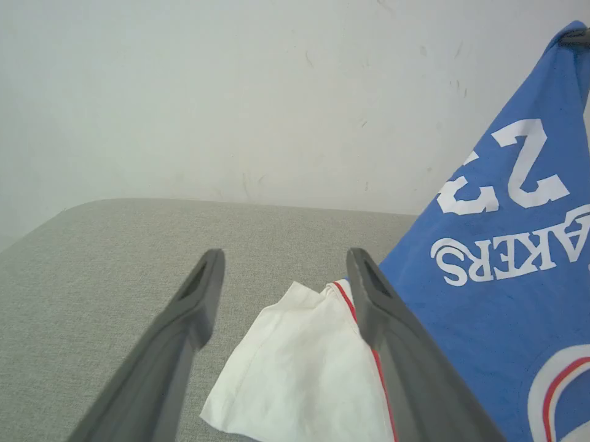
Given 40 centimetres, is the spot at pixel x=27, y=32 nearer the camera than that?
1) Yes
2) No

2) No

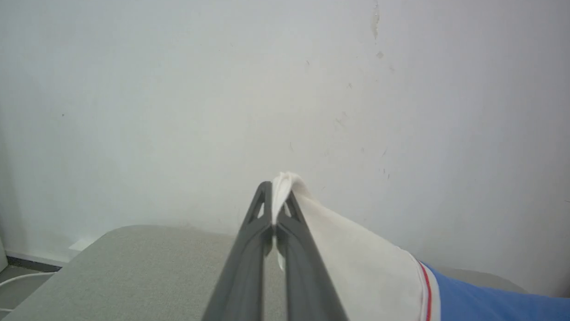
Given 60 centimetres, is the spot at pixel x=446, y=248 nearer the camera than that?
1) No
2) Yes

1) No

